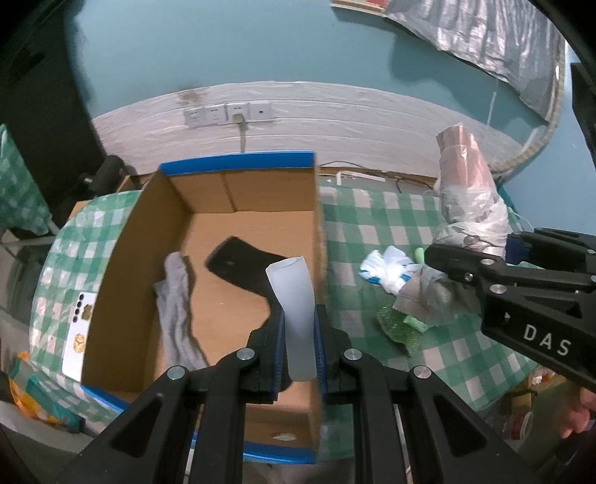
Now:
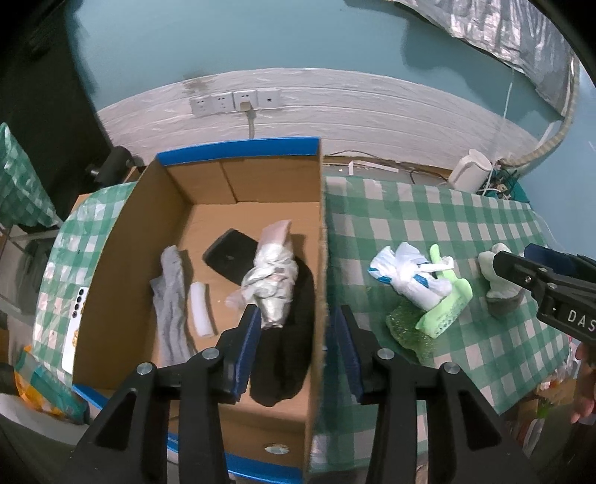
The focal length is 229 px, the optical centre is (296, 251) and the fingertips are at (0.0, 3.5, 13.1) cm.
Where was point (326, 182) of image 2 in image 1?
[320, 192]
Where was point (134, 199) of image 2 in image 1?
[140, 207]
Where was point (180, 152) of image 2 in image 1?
[183, 162]
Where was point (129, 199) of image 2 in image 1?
[135, 207]
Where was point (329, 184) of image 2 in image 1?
[321, 194]
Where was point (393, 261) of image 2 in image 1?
[381, 263]
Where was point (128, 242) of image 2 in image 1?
[133, 248]
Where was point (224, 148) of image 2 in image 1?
[225, 160]
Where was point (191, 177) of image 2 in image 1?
[193, 187]
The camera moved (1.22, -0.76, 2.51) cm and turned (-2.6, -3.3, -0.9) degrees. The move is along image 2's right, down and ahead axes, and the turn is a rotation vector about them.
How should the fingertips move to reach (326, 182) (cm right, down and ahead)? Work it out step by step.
Same point in image 1: (320, 192)
Lens distortion: small
With the camera's turn undone = (320, 192) rotated by (2.6, 3.3, 0.9) degrees = (335, 181)
Parallax in x = 335 - 326 = 9 px, too small to triangulate
Depth ~ 33.5 cm
Right of the camera ~ 4.6 cm
Down from the camera ~ -10.4 cm
From the fingertips = (right, down, depth) - fingertips = (4.6, -10.4, 33.5) - (0.0, 3.5, 13.1) = (4.6, -13.9, 20.4) cm
If I closed now, would that point be between the fingertips? no
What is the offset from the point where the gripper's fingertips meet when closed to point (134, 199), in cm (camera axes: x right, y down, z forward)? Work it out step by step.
Same point in image 1: (140, 207)
Lens distortion: too large to triangulate
Depth ~ 22.3 cm
Right of the camera ~ -19.7 cm
Down from the camera ~ -6.3 cm
From the fingertips = (right, down, depth) - fingertips = (-19.7, -6.3, 22.3) - (0.0, 3.5, 13.1) = (-19.7, -9.8, 9.2) cm
If I closed now, would that point be between the fingertips? no
